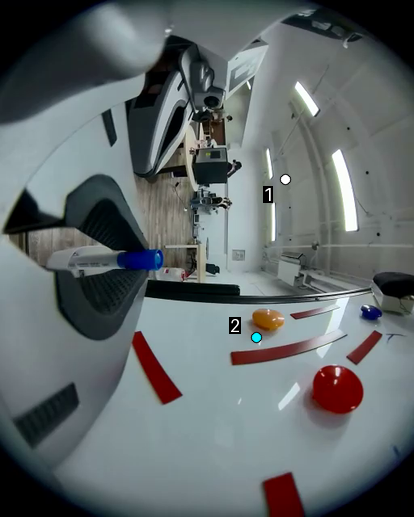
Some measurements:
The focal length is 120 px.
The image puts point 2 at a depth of 82 millimeters.
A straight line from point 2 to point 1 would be 4968 millimeters long.
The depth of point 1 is 3272 millimeters.
